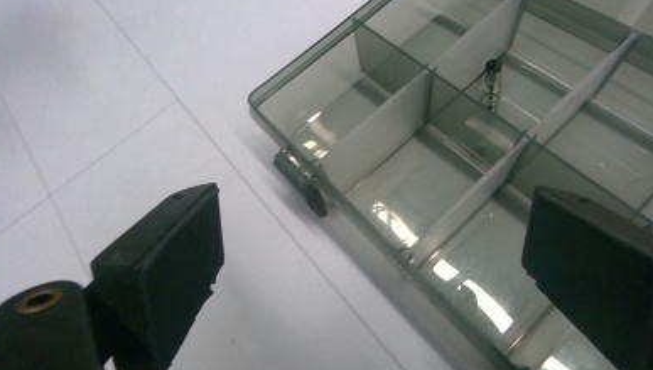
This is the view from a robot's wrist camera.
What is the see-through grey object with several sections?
It is a plastic organizer box with compartments.
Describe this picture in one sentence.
Two dark gripper fingers are held over a white surface marked with thin lines, where a see-through grey box divided into compartments sits with a small item in one of them and a small dark object by its edge.
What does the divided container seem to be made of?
Clear, grey-tinted plastic
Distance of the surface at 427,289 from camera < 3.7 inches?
no
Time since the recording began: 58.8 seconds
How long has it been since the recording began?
58.8 seconds
